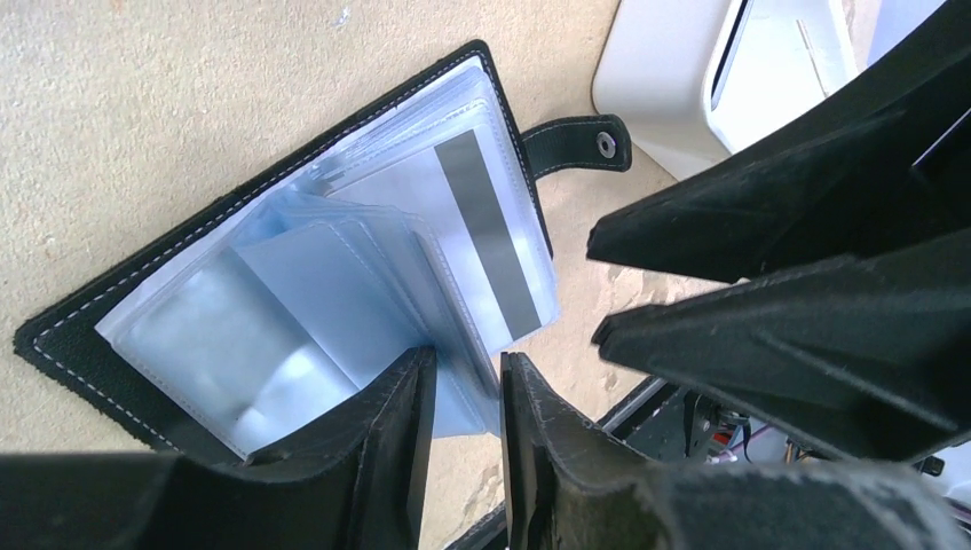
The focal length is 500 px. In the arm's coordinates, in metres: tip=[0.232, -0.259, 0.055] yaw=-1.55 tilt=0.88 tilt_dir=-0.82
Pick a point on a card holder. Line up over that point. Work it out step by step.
Card holder: at (58, 343)
Spot straight below the gripper: (467, 358)
Error right in the image ≈ -0.090 m
Error up in the image ≈ 0.019 m
Image right, in the arm's axes = (cos(yaw), sin(yaw)) = (cos(-1.55), sin(-1.55)) = (0.021, -1.000)
Image up, in the arm's axes = (-sin(yaw), cos(yaw)) = (1.000, 0.021)
Move = error right × image right + error up × image up = -0.090 × (0.021, -1.000) + 0.019 × (1.000, 0.021) = (0.017, 0.090) m
Target = tip + move = (0.232, -0.259) + (0.017, 0.090) = (0.249, -0.169) m
Distance to move = √(0.017² + 0.090²) = 0.092 m
Lined up before moving (within 0.02 m)? 0.092 ≥ 0.02, so no
